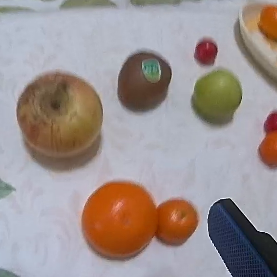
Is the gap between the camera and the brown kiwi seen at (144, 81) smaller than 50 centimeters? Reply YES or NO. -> YES
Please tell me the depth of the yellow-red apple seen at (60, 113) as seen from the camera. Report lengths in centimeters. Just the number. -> 21.9
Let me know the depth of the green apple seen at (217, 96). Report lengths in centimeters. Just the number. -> 29.1
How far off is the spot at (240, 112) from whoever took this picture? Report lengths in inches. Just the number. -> 13.4
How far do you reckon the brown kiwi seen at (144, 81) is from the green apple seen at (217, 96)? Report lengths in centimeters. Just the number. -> 7.6
